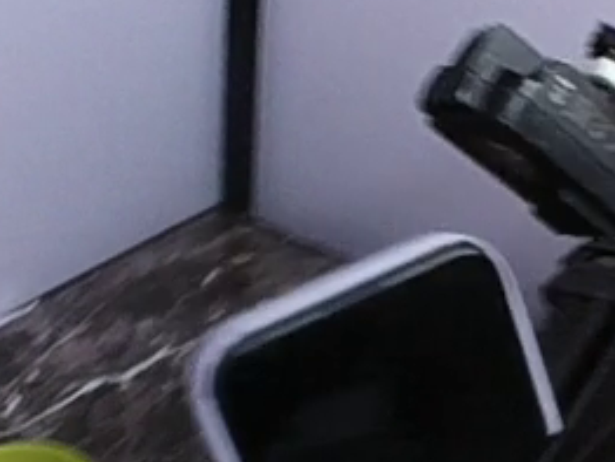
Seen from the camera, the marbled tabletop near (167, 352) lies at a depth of 684 mm.
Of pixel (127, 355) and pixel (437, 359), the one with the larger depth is pixel (127, 355).
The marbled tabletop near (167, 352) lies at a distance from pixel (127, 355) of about 35 mm.
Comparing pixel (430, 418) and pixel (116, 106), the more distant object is pixel (116, 106).
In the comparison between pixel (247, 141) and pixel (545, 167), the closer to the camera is pixel (545, 167).
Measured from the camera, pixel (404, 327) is 163 mm away.
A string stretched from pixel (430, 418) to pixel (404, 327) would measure 21 mm.
